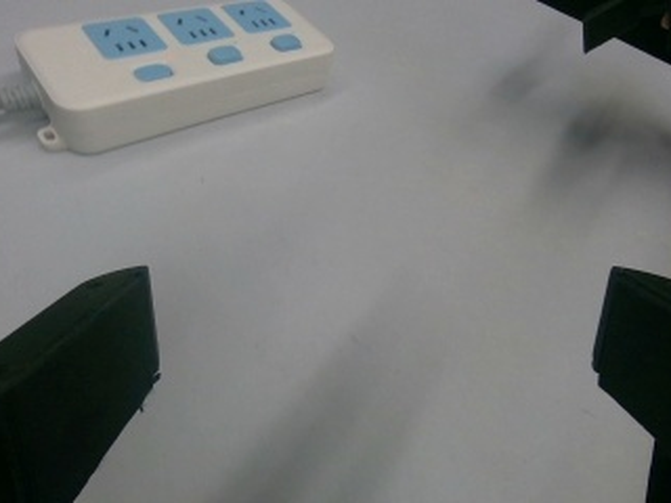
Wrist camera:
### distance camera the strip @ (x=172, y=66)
Approximately 23.8 centimetres.

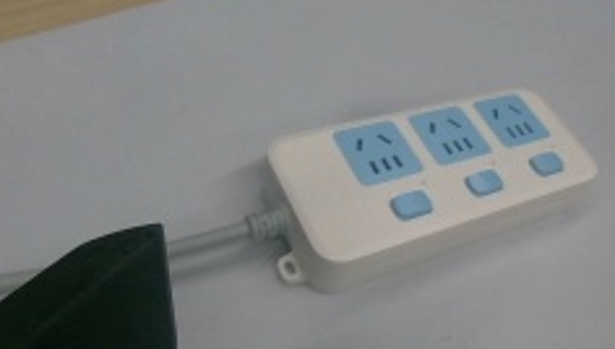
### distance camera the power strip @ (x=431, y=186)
Approximately 25.8 centimetres.

